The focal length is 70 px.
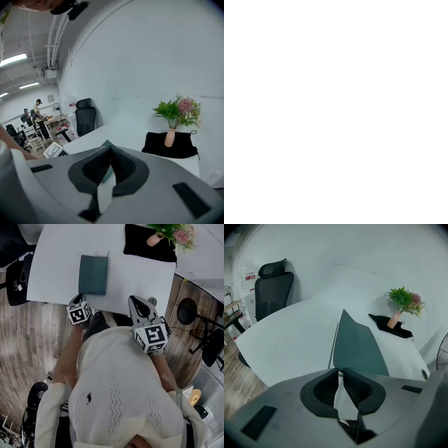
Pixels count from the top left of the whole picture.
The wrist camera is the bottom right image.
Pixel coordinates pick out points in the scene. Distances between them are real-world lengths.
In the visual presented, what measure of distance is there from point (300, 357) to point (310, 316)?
200 mm

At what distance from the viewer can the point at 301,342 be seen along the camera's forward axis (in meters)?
0.17

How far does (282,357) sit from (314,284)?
576 mm

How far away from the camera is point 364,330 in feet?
0.77

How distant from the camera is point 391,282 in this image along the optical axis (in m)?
0.30

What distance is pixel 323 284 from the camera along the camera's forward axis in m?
0.44

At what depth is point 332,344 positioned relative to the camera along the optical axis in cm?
18.0

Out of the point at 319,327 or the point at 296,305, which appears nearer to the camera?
the point at 319,327

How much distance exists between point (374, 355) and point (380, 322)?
27.9 cm

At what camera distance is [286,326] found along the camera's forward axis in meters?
0.20

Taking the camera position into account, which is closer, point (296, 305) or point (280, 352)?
point (280, 352)

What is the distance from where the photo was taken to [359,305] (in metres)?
0.47

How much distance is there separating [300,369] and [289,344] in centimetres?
7.3

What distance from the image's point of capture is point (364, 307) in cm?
47.1

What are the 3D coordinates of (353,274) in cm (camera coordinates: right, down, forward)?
(11.7, -43.0, 35.0)

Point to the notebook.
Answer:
(356, 349)

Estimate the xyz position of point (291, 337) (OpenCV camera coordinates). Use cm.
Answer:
(-12.7, 0.5, 17.1)

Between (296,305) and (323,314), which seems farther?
(296,305)
